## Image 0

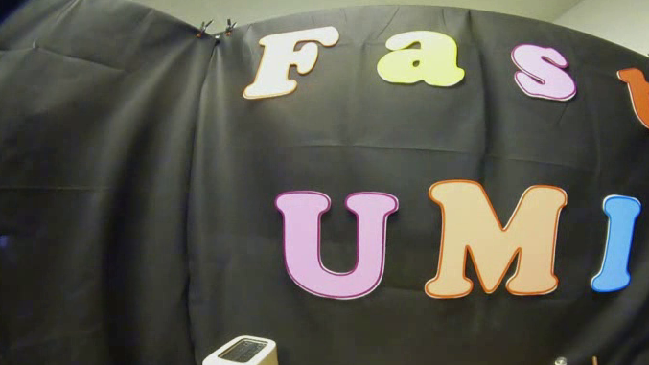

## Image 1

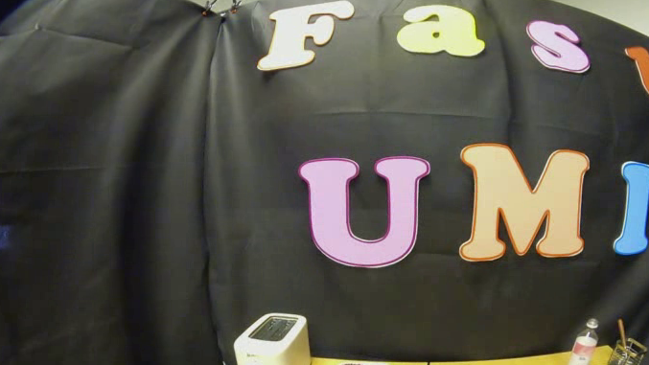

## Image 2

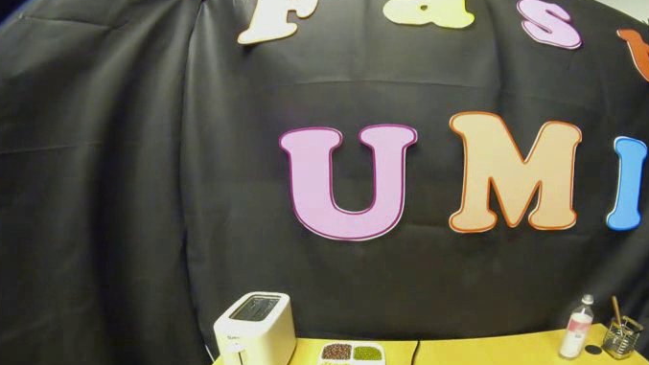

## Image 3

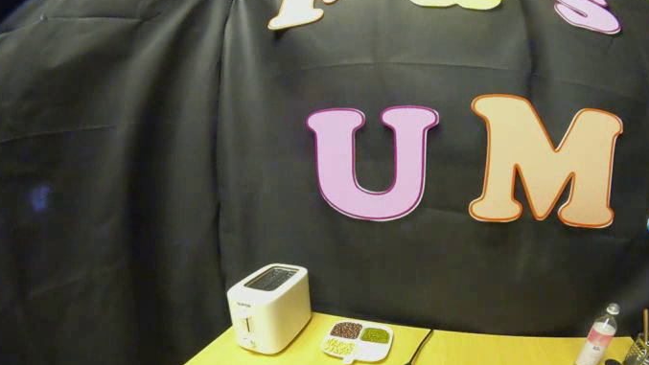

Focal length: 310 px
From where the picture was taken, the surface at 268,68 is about 757 mm away.
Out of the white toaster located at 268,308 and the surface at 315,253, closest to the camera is the white toaster located at 268,308.
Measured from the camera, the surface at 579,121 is 465 mm away.
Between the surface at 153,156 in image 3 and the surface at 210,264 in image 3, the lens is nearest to the surface at 153,156 in image 3.
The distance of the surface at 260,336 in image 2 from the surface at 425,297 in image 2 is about 396 mm.
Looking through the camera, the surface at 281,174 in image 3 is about 762 mm away.
